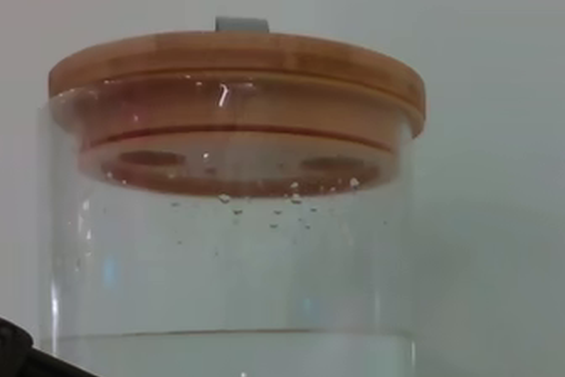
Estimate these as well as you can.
**Question:** From the bamboo lid located at x=237, y=113 to the jar located at x=226, y=234: what is the 3D move in camera-relative left/right, up/down and forward/back?
**Answer:** left by 1 centimeter, then down by 4 centimeters, then forward by 1 centimeter

**Question:** Is the bamboo lid too wide relative to a 10 centimeters gripper opening?
**Answer:** no

